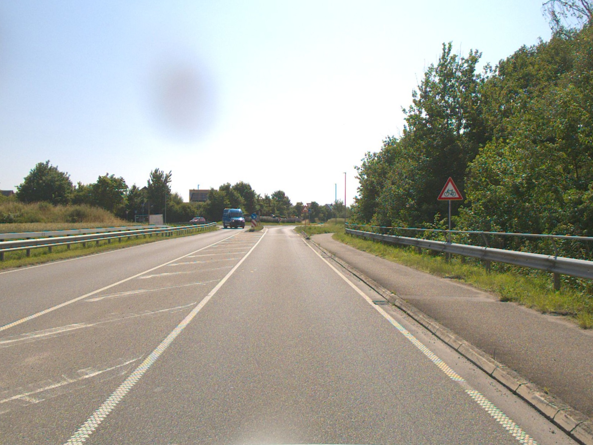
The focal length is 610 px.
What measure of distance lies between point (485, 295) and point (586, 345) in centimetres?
493

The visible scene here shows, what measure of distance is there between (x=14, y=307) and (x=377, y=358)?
6673mm

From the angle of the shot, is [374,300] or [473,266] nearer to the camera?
[374,300]

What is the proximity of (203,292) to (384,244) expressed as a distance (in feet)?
66.1

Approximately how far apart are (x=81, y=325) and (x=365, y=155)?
1695 inches

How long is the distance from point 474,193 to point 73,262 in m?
14.5

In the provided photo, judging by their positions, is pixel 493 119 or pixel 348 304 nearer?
pixel 348 304

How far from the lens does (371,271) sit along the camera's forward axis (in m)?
17.4

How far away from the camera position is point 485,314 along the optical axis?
31.7 ft

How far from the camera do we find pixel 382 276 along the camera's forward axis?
16098 millimetres

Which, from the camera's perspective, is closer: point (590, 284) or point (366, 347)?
point (366, 347)

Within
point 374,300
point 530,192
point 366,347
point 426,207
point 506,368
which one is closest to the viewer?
point 506,368

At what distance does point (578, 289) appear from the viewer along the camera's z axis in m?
12.3

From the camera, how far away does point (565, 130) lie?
1687 centimetres

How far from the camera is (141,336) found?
8.06 metres

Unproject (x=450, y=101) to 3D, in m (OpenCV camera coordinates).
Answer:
(8.66, -6.48, 34.46)

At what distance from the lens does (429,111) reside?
3171cm

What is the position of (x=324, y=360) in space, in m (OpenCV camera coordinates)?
(0.31, 1.43, 6.68)

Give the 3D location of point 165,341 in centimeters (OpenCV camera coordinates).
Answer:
(-165, 143, 768)

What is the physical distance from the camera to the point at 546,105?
1884cm

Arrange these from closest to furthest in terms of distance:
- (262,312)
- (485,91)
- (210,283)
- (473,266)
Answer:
1. (262,312)
2. (210,283)
3. (473,266)
4. (485,91)

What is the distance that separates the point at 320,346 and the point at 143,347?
215 cm

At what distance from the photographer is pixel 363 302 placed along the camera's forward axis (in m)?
11.7
